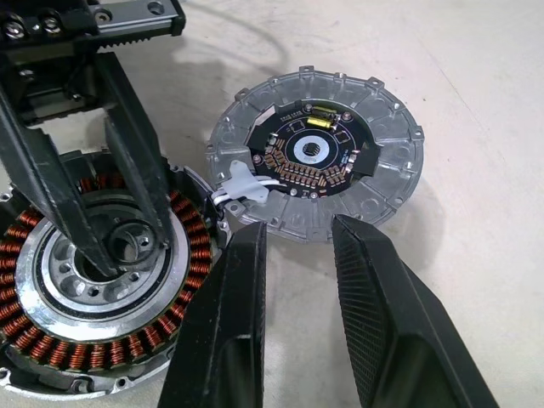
closer one (the lid near (x=388, y=161), point (x=155, y=359)): Point (x=155, y=359)
point (x=19, y=375) z-depth: 10.4 cm
point (x=264, y=159) depth (from camera): 14.5 cm
